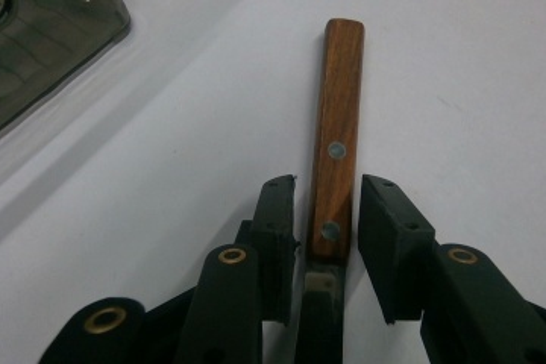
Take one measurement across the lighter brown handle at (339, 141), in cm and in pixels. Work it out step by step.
Actual size ≈ 1.2 cm
Edges: (316, 140), (355, 143)
Size in pixels = sqrt((355 - 316)^2 + (143 - 140)^2) = 39 px
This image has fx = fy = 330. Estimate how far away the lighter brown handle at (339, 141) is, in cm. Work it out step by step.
Distance = focal length * actual size / size in pixels = 330 * 1.2 / 39 = 10.2 cm
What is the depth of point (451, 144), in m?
0.13
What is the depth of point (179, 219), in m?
0.11
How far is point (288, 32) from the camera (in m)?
0.14
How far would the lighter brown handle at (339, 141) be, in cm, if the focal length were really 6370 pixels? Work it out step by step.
Distance = focal length * actual size / size in pixels = 6370 * 1.2 / 39 = 196.0 cm
